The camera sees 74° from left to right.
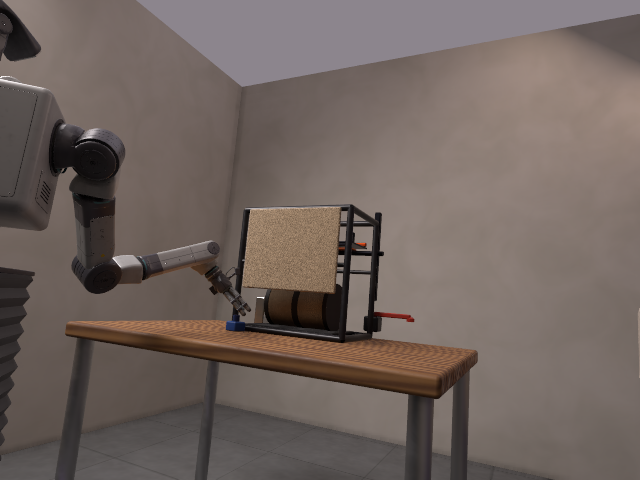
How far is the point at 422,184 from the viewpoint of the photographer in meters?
3.06

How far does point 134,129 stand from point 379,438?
270.8 cm

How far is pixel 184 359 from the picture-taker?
332.8cm

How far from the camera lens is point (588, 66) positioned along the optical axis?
2.71 meters

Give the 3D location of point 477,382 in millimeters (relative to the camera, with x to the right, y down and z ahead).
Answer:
(1007, 911, 2691)

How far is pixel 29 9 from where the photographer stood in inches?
89.32

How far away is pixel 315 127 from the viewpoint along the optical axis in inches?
139.42

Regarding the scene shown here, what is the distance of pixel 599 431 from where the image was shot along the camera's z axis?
2.38 metres

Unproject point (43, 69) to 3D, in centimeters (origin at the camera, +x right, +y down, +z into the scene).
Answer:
(-153.5, -94.7, 233.7)

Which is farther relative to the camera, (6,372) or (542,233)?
(542,233)

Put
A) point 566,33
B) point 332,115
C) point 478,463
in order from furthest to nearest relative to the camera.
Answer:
point 332,115
point 566,33
point 478,463

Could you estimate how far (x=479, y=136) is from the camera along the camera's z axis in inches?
115.79

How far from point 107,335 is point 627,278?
2.69 metres

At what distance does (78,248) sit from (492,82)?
2855mm

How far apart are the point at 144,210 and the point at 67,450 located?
1.90 meters

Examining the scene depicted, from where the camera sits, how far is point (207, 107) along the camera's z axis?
354.3 cm

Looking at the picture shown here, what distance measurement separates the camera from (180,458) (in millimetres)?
2310

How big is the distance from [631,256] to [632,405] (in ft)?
2.74

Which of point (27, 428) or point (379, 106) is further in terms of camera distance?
point (379, 106)

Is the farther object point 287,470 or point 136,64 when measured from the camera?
point 136,64

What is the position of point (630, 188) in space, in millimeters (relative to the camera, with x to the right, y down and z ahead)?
(1850, -307, 2507)

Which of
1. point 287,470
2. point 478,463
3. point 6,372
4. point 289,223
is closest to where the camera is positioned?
point 6,372

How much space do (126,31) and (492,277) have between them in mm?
2930
